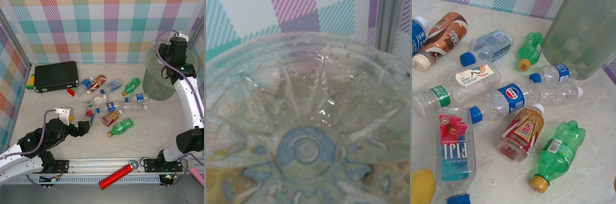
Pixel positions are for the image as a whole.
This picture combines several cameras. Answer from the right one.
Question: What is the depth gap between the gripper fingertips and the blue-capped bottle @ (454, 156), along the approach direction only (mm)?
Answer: 130 mm ahead.

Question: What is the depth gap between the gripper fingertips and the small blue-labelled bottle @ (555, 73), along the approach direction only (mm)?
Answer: 400 mm ahead.

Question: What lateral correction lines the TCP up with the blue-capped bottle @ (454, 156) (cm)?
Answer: For the blue-capped bottle @ (454, 156): 9.6 cm left.

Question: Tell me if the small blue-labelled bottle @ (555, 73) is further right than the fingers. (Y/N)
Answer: Y

